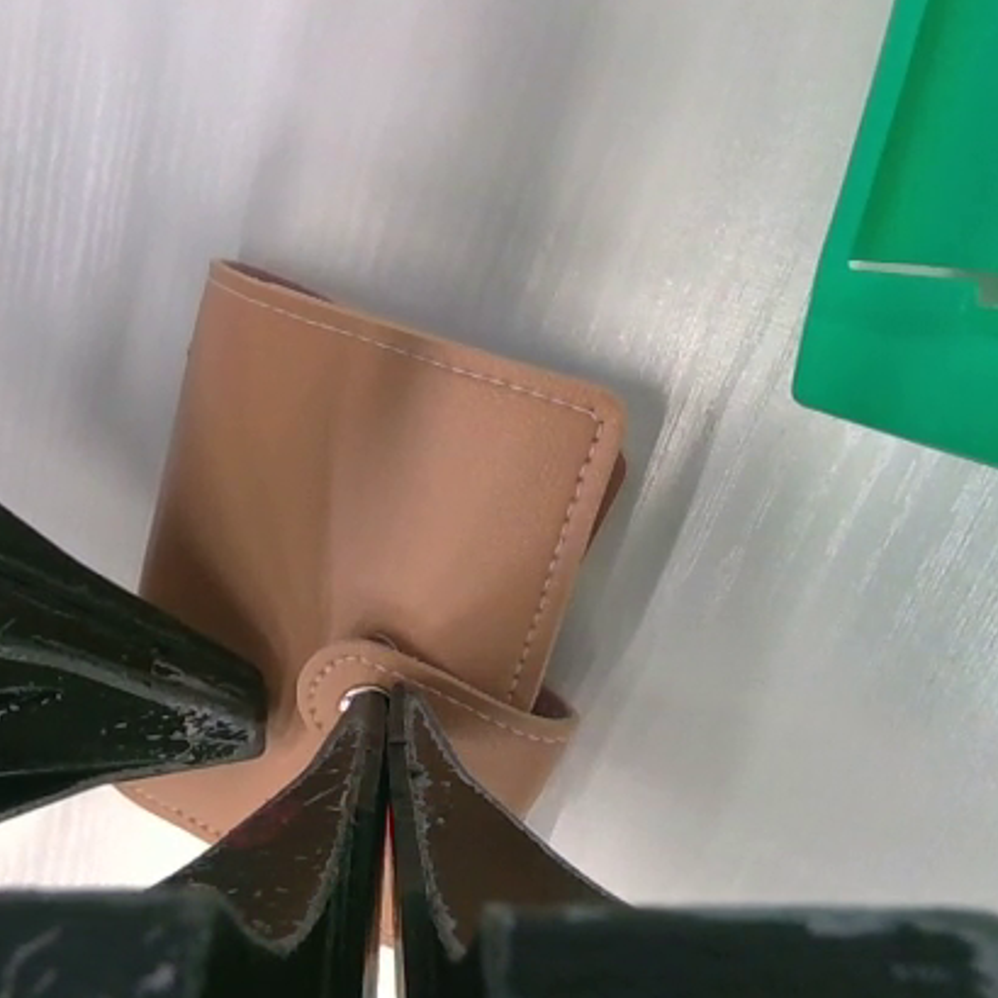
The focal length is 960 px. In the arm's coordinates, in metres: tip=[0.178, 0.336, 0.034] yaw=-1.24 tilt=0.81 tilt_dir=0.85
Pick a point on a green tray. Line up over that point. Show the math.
Green tray: at (974, 332)
Going straight down, the gripper lands at: (455, 673)
Offset right in the image ≈ 0.073 m
Offset up in the image ≈ 0.054 m
Image right, in the arm's axes = (cos(yaw), sin(yaw)) = (cos(-1.24), sin(-1.24)) = (0.325, -0.946)
Image up, in the arm's axes = (-sin(yaw), cos(yaw)) = (0.946, 0.325)
Move = offset right · image right + offset up · image up = 0.073 · (0.325, -0.946) + 0.054 · (0.946, 0.325) = (0.075, -0.052) m
Goal = tip + move = (0.178, 0.336) + (0.075, -0.052) = (0.253, 0.284) m
Distance to move = √(0.075² + (-0.052)²) = 0.091 m
Already lined up (within 0.02 m)? 0.091 ≥ 0.02, so no
